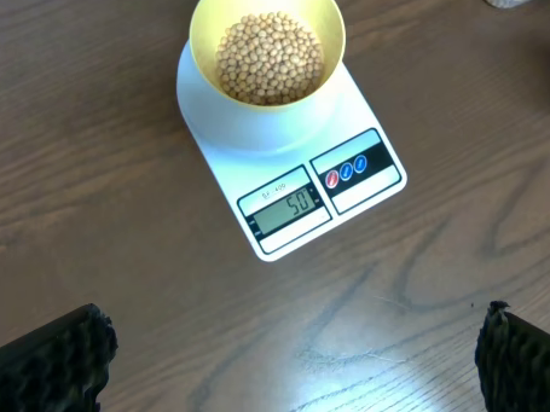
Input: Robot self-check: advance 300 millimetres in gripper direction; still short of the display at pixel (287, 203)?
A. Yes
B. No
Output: B
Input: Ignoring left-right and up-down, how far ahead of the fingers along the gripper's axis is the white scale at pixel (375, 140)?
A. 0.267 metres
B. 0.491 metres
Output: A
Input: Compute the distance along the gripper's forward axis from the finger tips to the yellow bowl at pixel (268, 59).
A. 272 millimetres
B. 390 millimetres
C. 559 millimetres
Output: A
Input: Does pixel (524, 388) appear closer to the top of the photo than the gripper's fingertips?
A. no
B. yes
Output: A
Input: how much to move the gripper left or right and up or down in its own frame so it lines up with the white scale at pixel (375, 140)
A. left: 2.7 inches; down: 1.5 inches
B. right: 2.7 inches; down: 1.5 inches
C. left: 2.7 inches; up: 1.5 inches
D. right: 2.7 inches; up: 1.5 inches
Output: B
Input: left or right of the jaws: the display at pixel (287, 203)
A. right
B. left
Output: B
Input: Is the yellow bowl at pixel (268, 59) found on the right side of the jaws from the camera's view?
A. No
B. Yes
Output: A
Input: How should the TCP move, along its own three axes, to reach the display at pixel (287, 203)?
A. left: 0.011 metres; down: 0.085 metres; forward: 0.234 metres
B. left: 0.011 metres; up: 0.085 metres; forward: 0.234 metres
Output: A
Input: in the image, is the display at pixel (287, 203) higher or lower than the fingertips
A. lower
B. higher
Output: B
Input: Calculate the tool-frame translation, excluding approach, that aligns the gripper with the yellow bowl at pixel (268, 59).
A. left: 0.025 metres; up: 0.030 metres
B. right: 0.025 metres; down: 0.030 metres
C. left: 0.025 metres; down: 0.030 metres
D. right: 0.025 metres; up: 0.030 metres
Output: A
